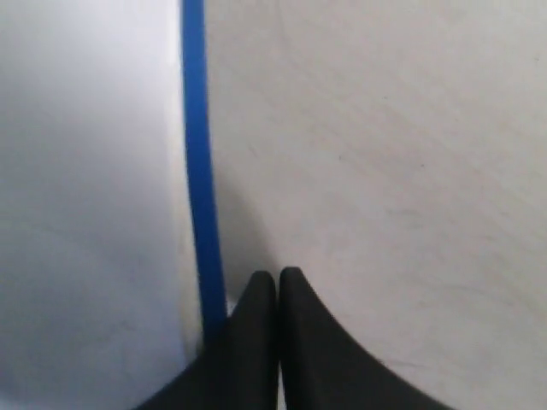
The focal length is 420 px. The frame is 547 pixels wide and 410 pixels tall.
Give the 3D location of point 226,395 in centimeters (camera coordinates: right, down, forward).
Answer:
(-0.7, 3.0, 6.2)

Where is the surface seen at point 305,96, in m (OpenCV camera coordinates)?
(0.010, -0.027, 0.124)

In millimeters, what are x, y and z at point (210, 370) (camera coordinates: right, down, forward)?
(-10, 30, 70)

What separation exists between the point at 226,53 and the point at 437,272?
0.089 metres

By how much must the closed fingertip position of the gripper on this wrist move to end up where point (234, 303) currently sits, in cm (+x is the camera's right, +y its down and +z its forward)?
(-1.2, 0.0, 0.2)

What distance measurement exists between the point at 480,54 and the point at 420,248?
5.3cm

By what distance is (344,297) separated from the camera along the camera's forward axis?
0.376 ft

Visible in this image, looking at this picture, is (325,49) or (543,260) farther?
(325,49)

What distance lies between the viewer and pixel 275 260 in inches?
4.77

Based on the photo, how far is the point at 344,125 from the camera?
0.393 ft

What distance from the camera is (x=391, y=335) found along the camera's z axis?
11.0 cm

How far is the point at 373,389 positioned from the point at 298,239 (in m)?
0.059

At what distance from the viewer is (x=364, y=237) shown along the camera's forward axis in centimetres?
11.5

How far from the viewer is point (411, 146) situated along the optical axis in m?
0.114

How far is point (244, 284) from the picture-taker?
12.2 cm

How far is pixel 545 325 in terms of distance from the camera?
10.1cm

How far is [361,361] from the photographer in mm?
72

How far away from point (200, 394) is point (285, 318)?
1.25 inches

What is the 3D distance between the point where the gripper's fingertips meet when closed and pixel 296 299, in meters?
0.026

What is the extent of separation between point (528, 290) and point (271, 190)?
0.229 ft

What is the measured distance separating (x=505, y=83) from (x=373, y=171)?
0.130ft

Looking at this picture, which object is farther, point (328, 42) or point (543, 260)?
point (328, 42)

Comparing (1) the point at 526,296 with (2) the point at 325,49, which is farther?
(2) the point at 325,49
